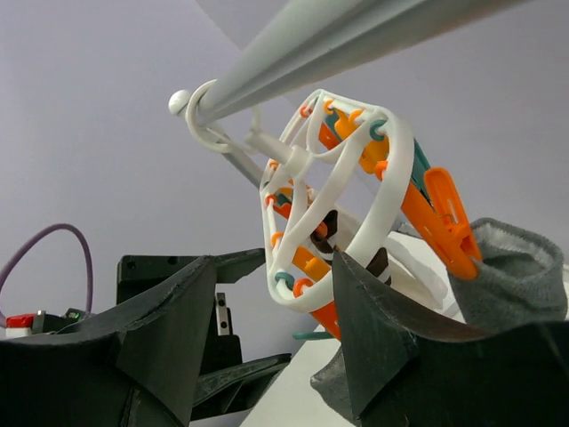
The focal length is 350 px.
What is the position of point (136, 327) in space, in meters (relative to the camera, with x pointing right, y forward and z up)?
(-0.032, 0.074, -0.024)

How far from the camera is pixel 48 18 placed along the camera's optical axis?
21.72 inches

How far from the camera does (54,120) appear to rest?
0.576 meters

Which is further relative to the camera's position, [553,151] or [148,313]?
[553,151]

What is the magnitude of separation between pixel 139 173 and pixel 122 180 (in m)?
0.031

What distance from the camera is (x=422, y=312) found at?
0.084m

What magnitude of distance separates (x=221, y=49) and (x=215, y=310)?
0.523 metres

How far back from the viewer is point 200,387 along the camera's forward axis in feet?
0.768

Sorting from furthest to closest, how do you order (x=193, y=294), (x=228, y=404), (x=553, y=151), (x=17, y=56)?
(x=17, y=56) > (x=553, y=151) > (x=228, y=404) > (x=193, y=294)

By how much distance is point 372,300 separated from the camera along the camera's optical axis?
0.092 m

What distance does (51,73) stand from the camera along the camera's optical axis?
56.4 centimetres

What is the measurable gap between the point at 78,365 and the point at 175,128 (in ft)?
2.124

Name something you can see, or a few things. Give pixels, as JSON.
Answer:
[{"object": "ring", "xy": [396, 178]}, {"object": "grey sock", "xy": [516, 276]}]

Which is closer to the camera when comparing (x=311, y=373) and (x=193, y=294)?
(x=193, y=294)

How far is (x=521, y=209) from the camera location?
19.66 inches

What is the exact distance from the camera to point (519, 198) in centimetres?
48.6

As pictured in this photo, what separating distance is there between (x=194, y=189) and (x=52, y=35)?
13.10 inches

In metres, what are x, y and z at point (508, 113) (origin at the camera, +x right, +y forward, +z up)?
(0.248, 0.389, 0.115)
